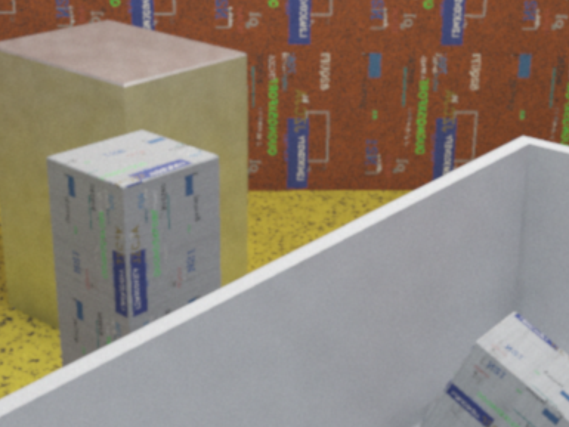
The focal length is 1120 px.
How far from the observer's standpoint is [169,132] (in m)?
2.028

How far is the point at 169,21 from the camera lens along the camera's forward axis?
9.261ft

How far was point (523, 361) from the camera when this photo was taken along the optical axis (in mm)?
496

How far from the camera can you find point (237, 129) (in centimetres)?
216.5

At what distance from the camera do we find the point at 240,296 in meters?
0.594

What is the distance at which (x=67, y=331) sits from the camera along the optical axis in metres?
0.678

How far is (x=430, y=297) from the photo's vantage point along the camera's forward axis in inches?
30.11

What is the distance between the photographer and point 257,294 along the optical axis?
1.990 feet

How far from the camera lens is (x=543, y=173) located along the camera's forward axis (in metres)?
0.826
